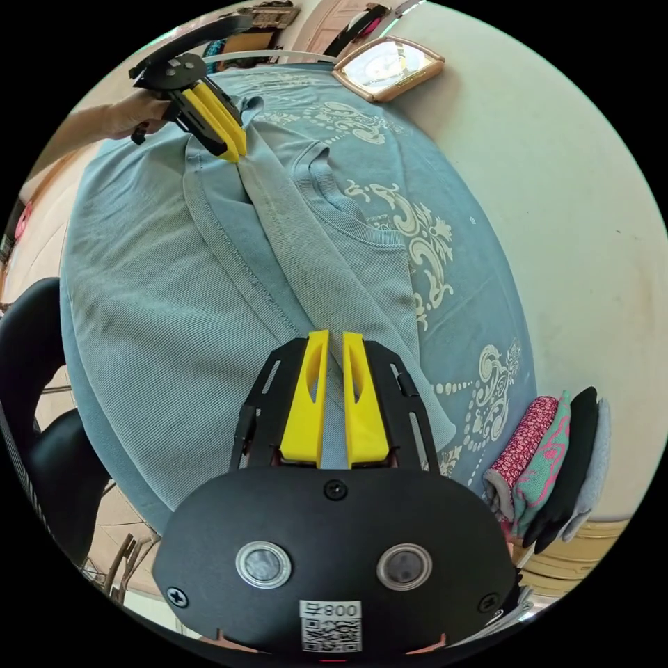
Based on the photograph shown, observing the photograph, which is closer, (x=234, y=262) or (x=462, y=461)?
(x=234, y=262)

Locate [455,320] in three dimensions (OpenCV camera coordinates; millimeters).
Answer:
(239, -39, 348)

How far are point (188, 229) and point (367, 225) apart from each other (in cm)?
25.1

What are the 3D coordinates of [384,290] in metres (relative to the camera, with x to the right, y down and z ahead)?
(0.072, -0.074, 0.281)

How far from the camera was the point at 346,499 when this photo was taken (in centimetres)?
4.3

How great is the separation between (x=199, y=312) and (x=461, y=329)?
438 mm

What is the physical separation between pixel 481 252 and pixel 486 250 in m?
0.043

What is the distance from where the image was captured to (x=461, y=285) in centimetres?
36.6

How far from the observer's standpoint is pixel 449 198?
0.402 metres

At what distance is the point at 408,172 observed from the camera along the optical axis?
1.175ft

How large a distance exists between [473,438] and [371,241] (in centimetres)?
46.3

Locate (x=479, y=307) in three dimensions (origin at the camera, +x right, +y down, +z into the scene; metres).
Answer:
(0.339, -0.076, 0.384)

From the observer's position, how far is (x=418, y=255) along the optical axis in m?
0.332

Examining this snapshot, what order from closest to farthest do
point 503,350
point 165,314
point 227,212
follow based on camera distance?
point 165,314
point 227,212
point 503,350

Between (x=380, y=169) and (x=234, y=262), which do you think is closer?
(x=234, y=262)

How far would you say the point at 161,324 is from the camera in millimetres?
144

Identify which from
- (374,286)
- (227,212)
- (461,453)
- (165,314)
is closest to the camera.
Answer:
(165,314)

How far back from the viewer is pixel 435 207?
1.223ft

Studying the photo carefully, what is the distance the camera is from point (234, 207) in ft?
0.609

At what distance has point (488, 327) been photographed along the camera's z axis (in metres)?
0.392

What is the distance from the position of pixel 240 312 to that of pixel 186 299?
0.063 m

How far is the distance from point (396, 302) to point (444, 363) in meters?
0.152

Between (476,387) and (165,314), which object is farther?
(476,387)
